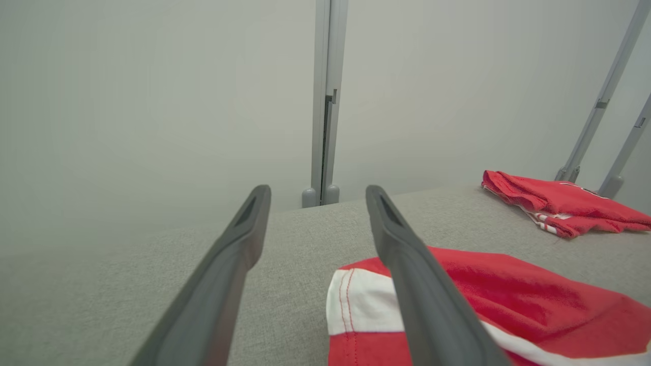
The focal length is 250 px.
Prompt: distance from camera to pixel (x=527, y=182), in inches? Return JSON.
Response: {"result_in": 17.2}

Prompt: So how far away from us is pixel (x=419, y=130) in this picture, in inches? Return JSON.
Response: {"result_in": 28.0}

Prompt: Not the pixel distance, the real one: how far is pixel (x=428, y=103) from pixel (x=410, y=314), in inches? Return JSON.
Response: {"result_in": 27.9}

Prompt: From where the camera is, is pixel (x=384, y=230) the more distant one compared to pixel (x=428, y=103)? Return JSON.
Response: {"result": false}

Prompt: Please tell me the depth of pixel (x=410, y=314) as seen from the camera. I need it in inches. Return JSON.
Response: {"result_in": 2.6}

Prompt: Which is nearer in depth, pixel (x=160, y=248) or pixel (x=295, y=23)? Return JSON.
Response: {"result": "pixel (x=160, y=248)"}

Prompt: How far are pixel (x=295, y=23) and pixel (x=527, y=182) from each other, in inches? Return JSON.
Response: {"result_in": 21.0}

